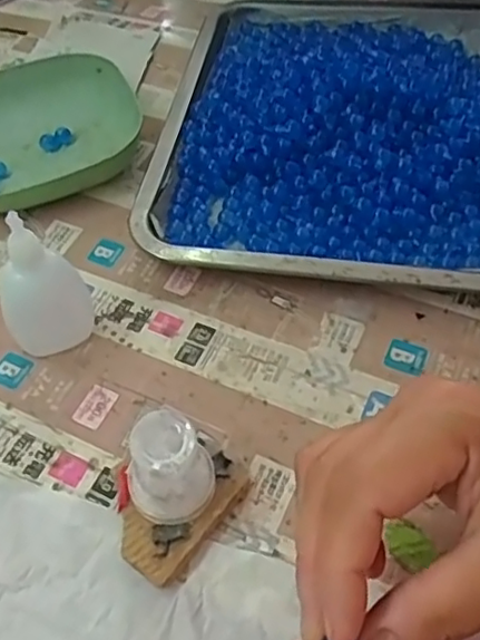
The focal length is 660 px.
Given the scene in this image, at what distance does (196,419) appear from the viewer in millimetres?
342

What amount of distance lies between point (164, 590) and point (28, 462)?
0.307 feet

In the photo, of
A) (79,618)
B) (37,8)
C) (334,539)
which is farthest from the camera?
(37,8)

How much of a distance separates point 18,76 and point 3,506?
337 mm

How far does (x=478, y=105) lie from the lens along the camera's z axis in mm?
440

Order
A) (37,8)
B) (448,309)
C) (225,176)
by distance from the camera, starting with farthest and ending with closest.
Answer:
1. (37,8)
2. (225,176)
3. (448,309)

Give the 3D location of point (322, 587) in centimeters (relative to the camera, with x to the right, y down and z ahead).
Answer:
(2.5, 8.1, 21.2)

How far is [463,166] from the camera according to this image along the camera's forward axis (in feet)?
1.373

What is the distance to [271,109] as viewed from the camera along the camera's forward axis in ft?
1.433

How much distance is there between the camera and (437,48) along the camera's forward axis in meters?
0.509

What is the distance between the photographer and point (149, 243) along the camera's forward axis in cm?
38.7

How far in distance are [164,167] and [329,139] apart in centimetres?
10.9

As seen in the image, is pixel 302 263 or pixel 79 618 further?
pixel 302 263

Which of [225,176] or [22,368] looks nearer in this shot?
[22,368]

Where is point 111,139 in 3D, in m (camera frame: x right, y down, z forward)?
(-0.093, -0.131, 0.469)

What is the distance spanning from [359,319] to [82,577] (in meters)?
0.194

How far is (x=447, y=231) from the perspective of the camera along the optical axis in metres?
0.401

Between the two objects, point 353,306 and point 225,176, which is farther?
point 225,176

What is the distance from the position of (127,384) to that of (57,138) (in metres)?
0.219

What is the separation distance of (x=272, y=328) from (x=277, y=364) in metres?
0.024

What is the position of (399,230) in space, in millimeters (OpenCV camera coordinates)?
(95, -54, 400)

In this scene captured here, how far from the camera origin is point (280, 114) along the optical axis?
0.434 metres

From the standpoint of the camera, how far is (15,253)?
315 mm
